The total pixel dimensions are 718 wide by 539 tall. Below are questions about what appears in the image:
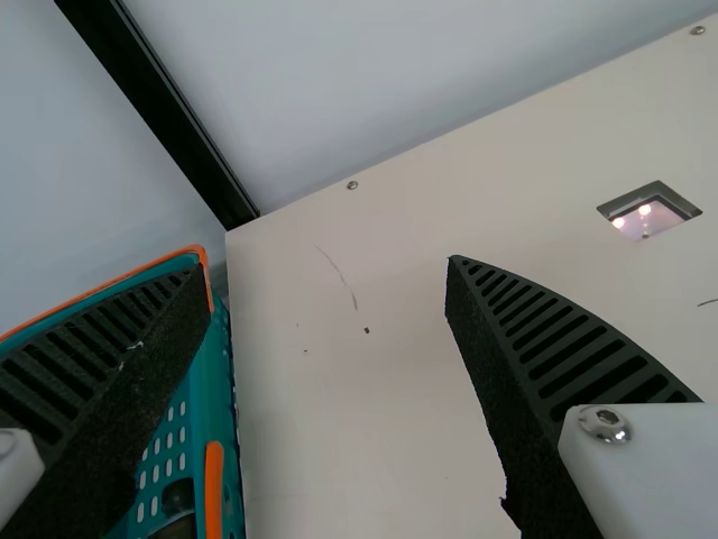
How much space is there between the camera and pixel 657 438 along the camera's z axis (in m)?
0.066

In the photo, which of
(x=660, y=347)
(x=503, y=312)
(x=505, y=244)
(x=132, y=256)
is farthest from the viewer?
(x=132, y=256)

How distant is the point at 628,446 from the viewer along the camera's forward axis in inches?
2.58

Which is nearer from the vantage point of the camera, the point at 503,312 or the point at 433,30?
the point at 503,312

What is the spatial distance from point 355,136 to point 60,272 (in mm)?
420

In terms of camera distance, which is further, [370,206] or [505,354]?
[370,206]

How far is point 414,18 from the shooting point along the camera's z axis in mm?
477

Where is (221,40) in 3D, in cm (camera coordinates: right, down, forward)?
(-14.1, -22.6, 44.4)

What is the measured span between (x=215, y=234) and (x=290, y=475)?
0.349 m

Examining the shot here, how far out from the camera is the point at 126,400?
8.7cm

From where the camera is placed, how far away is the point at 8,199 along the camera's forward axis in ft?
1.593

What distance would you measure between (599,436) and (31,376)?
0.326 feet

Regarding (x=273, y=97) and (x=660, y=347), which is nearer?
(x=660, y=347)

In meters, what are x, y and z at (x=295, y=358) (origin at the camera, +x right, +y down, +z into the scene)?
(-0.057, 0.085, 0.388)

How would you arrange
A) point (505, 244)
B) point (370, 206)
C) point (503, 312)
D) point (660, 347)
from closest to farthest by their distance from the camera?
point (503, 312), point (660, 347), point (505, 244), point (370, 206)

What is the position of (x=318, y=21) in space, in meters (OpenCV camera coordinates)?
(-0.043, -0.252, 0.455)

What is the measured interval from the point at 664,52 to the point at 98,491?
64.4cm

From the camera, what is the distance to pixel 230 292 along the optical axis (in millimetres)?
463

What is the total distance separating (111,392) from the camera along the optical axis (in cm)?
8.2

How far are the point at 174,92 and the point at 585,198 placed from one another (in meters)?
0.411

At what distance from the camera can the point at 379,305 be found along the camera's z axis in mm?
396

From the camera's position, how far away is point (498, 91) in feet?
1.823
